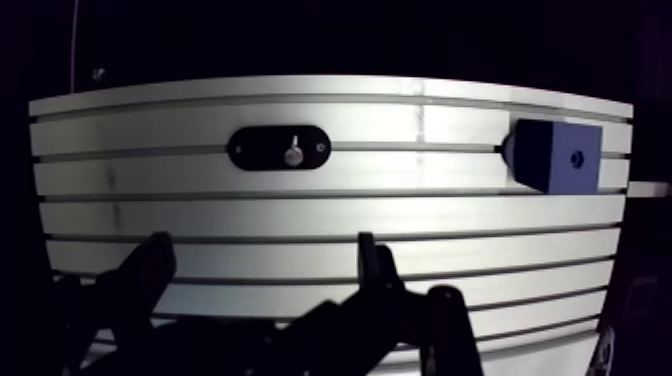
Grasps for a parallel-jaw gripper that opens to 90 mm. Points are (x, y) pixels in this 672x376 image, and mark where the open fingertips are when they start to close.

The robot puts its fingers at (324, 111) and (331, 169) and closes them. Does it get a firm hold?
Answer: No

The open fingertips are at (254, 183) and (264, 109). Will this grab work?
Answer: Yes

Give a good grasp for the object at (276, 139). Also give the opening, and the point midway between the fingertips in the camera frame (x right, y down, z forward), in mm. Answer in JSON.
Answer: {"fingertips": [[279, 114], [280, 177]], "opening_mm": 65, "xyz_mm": [-53, -52, 386]}

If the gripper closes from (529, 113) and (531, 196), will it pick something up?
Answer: Yes

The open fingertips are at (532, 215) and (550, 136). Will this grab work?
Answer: No

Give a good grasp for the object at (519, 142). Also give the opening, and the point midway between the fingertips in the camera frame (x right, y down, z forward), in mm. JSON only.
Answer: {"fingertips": [[537, 194], [555, 115]], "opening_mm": 90, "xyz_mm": [234, -47, 369]}

